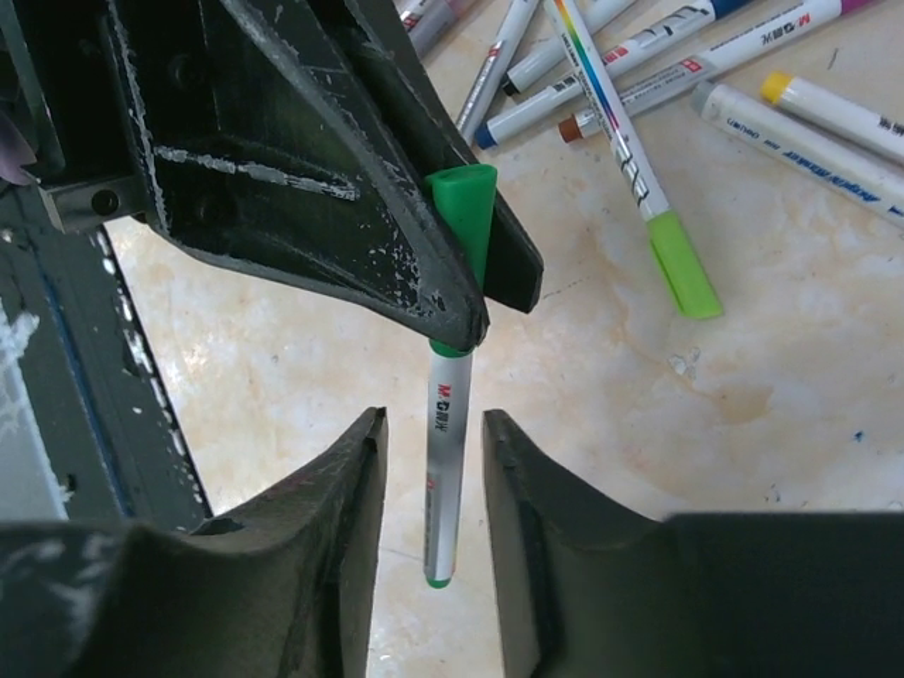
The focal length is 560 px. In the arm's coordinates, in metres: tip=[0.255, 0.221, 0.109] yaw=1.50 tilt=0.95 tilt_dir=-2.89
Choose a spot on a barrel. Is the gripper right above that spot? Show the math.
Barrel: pixel (444, 480)
Where the gripper would land: (531, 393)
Gap right in the image ≈ 0.005 m (measured in the arm's xy plane; from this camera angle, the point appears left of the landing spot)
Gap up in the image ≈ -0.015 m
Image right, in the arm's axes = (cos(yaw), sin(yaw)) = (cos(1.50), sin(1.50)) = (0.071, 0.997)
Image up, in the arm's axes = (-sin(yaw), cos(yaw)) = (-0.997, 0.071)
Move = gap right * image right + gap up * image up = 0.005 * (0.071, 0.997) + (-0.015) * (-0.997, 0.071) = (0.015, 0.004) m
New position = tip + move = (0.255, 0.221) + (0.015, 0.004) = (0.270, 0.225) m
Length of the move = sqrt(0.015^2 + 0.004^2) = 0.016 m
Lined up (within 0.02 m)? 0.016 < 0.02, so yes
